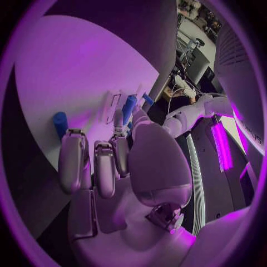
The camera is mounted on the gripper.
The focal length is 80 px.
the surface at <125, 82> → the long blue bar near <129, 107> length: 4cm.
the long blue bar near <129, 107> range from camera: 15cm.
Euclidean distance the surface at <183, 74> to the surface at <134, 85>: 72cm.
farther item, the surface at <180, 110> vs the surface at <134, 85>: The surface at <180, 110>.
